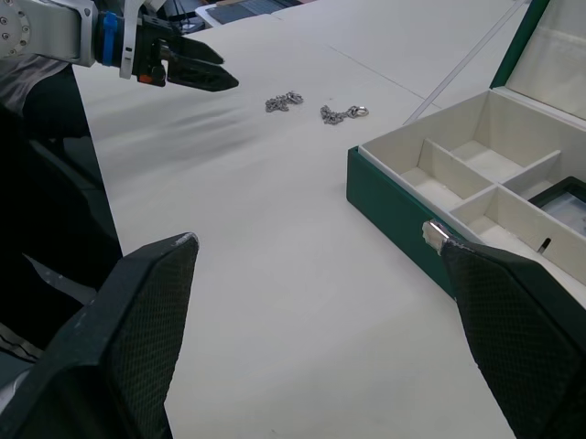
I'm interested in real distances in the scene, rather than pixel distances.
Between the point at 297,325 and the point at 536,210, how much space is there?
19.2 cm

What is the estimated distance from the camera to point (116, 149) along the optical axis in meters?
0.43

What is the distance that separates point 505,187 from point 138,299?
0.30 m

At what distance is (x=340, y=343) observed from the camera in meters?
0.24

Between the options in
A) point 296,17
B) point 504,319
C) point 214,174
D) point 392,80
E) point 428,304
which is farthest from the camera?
point 296,17

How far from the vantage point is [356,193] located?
0.31m

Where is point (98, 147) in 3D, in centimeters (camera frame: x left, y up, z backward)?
(24.1, 8.8, -43.7)

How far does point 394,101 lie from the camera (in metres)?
0.45

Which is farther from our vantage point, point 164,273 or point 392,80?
point 392,80

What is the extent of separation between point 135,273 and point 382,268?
234 millimetres

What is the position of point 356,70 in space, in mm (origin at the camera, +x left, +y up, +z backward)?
(-91, 215, -516)

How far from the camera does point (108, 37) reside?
32.4cm

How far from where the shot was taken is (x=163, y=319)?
0.07 metres

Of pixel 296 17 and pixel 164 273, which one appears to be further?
pixel 296 17

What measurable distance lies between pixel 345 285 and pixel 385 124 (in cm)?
22.7

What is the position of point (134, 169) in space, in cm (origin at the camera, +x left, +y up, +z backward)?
(17.9, 5.5, -39.9)

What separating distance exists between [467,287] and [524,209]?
0.22 metres

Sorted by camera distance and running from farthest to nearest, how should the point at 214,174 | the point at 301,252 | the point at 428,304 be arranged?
1. the point at 214,174
2. the point at 301,252
3. the point at 428,304

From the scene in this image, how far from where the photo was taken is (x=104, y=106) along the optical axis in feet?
1.67

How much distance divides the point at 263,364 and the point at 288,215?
137 millimetres

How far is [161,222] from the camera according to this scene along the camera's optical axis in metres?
0.34

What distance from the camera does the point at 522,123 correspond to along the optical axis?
12.71 inches

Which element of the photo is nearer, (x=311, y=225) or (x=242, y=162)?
(x=311, y=225)
